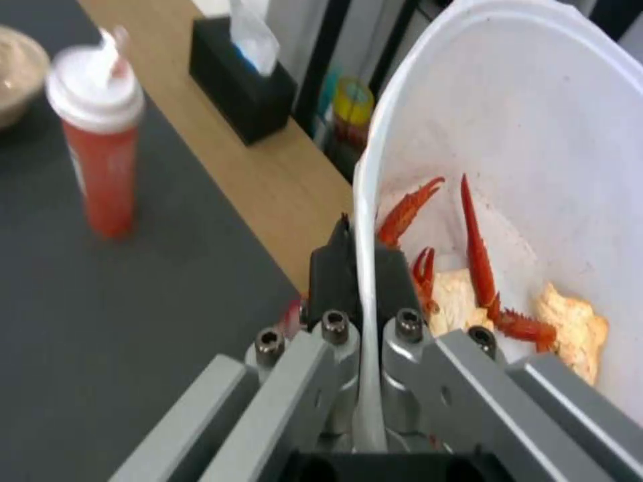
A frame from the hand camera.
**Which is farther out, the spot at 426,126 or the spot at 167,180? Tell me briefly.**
The spot at 167,180, it's more distant.

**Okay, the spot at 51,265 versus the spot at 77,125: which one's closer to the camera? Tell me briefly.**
The spot at 77,125 is closer.

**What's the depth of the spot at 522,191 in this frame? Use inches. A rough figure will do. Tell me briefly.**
9 inches.

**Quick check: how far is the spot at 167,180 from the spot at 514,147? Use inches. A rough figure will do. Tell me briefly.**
It's about 21 inches.

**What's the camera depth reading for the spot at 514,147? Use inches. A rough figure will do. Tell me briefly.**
It's 8 inches away.

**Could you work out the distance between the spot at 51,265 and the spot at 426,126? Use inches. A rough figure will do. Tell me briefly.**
I get 19 inches.

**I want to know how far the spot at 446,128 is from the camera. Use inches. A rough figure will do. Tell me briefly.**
The camera is 8 inches from the spot at 446,128.

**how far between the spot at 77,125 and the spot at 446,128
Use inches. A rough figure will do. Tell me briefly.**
15 inches

